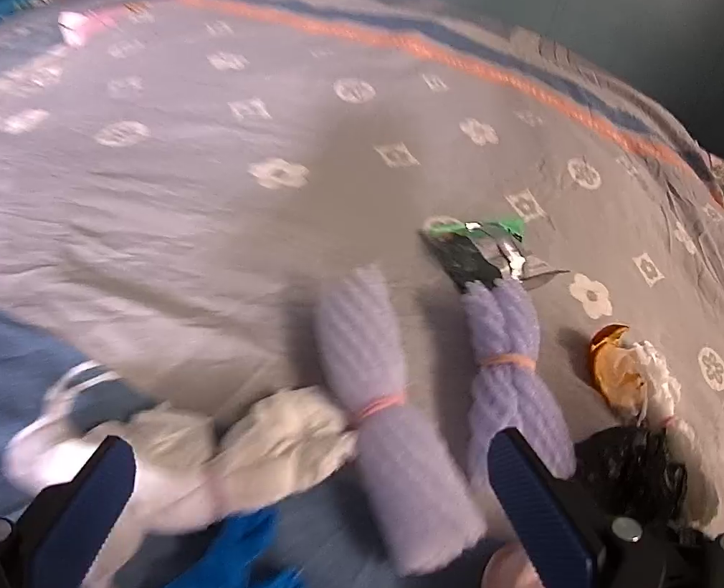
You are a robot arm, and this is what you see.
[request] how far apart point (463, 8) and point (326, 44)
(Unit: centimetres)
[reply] 106.8
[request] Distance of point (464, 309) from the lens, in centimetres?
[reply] 29.6
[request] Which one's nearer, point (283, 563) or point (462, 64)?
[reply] point (283, 563)
